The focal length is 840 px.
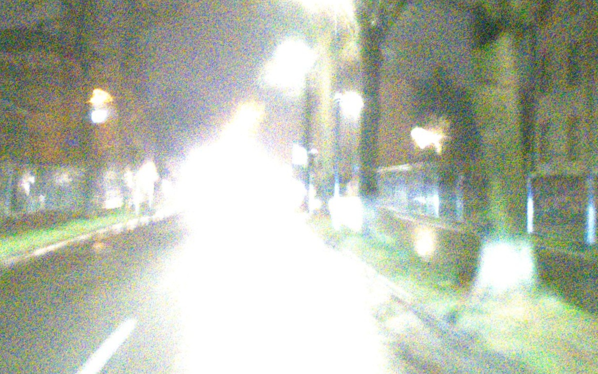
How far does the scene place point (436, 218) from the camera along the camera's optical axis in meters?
30.4

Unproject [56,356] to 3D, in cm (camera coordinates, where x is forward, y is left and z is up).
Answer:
(755, 219, -145)

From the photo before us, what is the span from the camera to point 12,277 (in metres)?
14.0

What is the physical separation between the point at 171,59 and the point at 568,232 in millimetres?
15641

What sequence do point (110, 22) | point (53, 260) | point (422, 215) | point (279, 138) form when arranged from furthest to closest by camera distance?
1. point (279, 138)
2. point (422, 215)
3. point (110, 22)
4. point (53, 260)

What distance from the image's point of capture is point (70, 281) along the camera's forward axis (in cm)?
1306

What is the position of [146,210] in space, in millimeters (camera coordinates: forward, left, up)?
(43834, 7984, -1194)

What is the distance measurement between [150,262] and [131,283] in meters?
3.35

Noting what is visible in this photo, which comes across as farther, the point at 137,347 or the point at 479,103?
the point at 479,103

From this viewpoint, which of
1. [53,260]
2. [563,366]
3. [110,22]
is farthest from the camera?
[110,22]

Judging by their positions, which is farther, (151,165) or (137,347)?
(151,165)

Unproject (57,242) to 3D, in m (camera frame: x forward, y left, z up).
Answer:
(20.94, 6.05, -1.33)

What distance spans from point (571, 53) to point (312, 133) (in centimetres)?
1624

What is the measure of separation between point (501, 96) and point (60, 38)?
2158 centimetres

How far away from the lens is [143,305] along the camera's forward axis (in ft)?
34.7

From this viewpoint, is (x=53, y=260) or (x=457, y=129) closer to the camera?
(x=457, y=129)

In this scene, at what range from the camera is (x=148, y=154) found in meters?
44.1

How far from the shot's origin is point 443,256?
16884 millimetres

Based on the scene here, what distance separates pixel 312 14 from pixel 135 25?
25.3 feet

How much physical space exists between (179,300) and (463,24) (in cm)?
486

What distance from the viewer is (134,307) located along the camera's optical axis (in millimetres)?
10388

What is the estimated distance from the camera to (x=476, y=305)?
9.24 metres

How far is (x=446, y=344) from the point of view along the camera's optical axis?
8.30 meters
